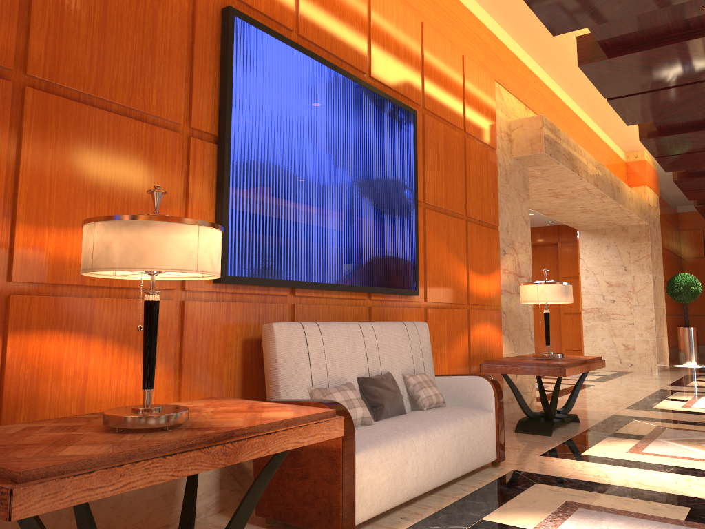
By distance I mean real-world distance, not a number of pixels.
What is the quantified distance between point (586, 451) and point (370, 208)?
2.38 metres

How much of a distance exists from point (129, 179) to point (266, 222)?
827 millimetres

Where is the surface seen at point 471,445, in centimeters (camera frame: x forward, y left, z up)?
(358, -70, -121)

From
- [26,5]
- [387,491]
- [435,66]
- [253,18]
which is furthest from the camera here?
[435,66]

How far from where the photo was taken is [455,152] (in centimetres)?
547

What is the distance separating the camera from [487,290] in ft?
19.1

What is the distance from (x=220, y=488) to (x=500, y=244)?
410 cm

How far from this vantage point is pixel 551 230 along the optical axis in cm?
1393

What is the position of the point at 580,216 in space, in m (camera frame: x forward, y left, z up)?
(10.66, -3.99, 0.41)

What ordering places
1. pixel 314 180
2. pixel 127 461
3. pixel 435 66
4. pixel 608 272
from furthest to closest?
pixel 608 272 > pixel 435 66 > pixel 314 180 > pixel 127 461

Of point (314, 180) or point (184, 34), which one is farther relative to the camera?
point (314, 180)

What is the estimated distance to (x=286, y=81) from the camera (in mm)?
3531

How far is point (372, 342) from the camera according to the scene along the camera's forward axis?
3.65 meters

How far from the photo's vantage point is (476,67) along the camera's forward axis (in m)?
6.00

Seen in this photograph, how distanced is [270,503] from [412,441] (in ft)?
2.50

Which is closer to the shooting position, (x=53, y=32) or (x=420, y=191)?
(x=53, y=32)

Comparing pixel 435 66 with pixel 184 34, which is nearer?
pixel 184 34

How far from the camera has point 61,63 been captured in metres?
2.47

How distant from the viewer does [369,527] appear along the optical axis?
2823 millimetres

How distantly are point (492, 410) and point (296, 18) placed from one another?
2.79m

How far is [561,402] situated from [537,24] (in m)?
4.28

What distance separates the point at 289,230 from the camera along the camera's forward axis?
3.46m

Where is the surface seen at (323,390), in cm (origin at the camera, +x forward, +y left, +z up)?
(310, 15, -76)
